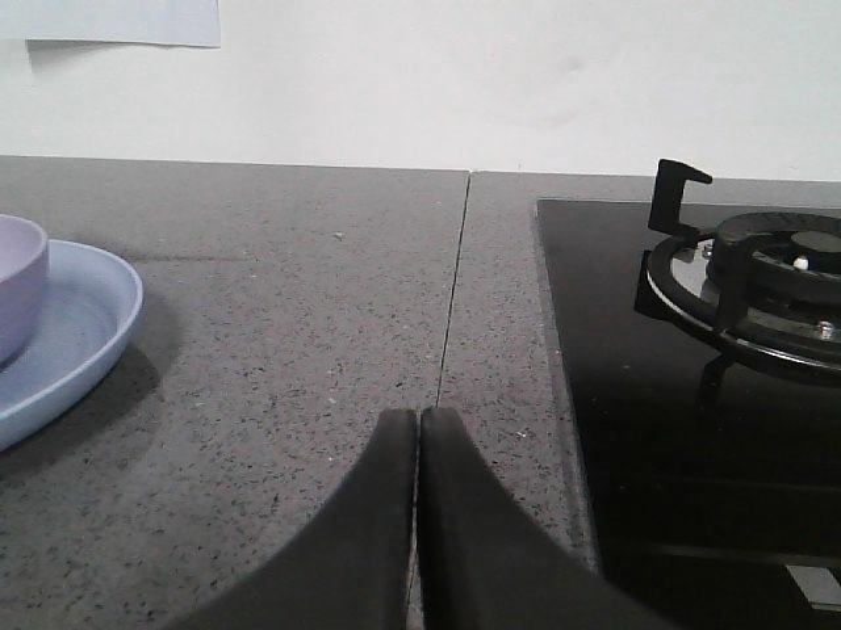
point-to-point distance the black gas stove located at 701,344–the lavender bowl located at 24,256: 35 cm
